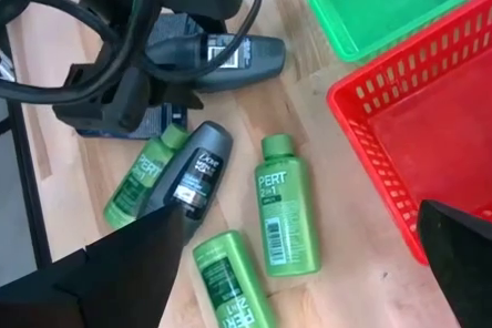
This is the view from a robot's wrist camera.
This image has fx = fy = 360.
- Gripper's trailing side when heading for the grey tube, camera view: left or right?
- Right.
- Which way, left or right, should a helper shove the grey tube, as seen by the camera, so the gap between it and the gripper grows?
- Left.
